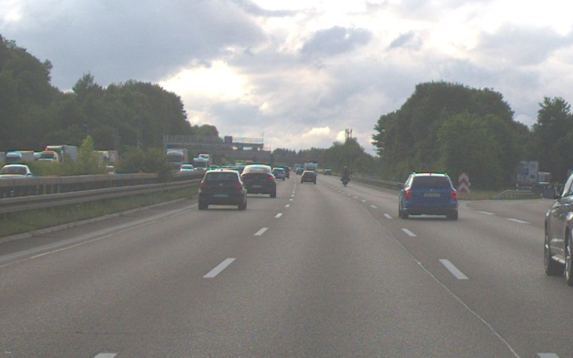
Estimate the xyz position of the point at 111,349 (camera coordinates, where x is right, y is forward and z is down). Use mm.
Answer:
(-1443, 16906, 1407)

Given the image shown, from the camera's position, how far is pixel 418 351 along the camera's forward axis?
16.9 meters

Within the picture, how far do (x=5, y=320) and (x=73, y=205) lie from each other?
111 feet

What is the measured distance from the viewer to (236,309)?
21430mm

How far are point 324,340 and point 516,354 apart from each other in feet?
6.76

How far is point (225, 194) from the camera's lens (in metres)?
71.7

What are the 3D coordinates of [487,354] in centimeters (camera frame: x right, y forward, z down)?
(165, 1660, 143)

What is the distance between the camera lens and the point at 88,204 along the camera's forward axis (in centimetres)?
5453

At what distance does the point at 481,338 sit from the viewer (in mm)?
18288

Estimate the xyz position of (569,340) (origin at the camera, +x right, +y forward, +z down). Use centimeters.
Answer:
(251, 1790, 142)

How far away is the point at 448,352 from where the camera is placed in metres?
17.0

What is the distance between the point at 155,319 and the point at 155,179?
187 ft

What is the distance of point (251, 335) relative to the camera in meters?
18.4

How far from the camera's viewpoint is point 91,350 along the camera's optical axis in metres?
16.8

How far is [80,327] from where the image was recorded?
19330 mm
